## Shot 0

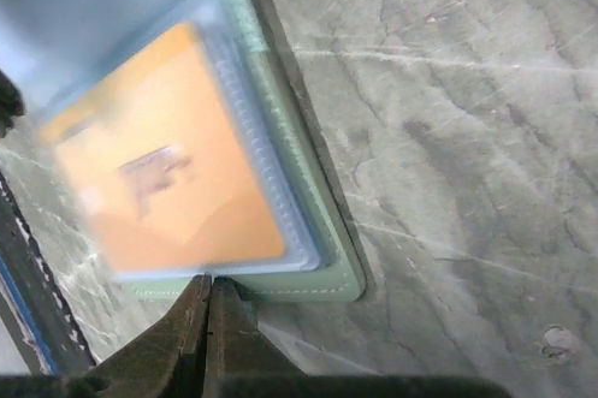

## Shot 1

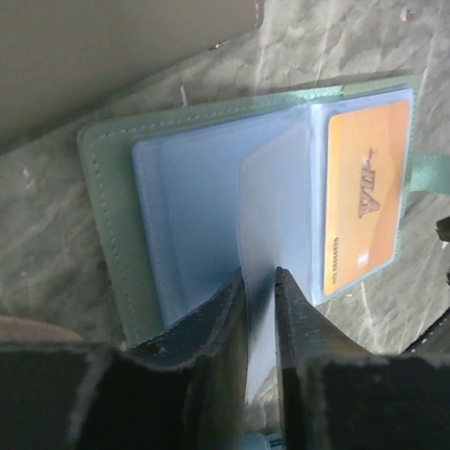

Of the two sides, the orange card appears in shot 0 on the left.
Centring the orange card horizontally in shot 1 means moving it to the left.
